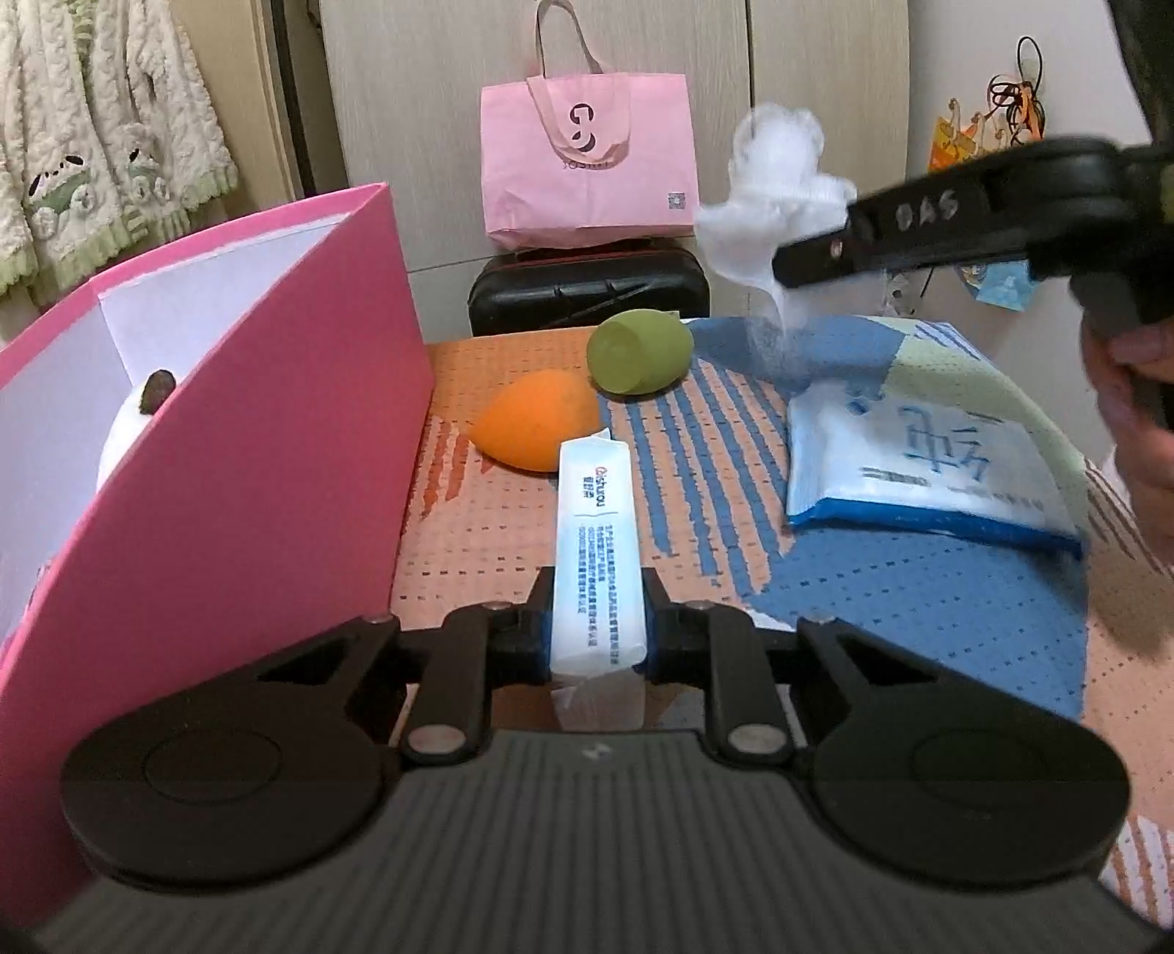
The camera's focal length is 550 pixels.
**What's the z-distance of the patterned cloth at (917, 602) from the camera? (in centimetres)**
Around 15.3 cm.

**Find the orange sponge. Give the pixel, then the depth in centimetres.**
(536, 429), 20.0 cm

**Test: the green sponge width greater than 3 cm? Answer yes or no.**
Yes.

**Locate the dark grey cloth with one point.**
Not visible.

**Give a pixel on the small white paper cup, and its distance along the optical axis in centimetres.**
No small white paper cup in this image.

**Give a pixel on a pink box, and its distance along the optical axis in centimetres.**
(243, 455), 9.3 cm

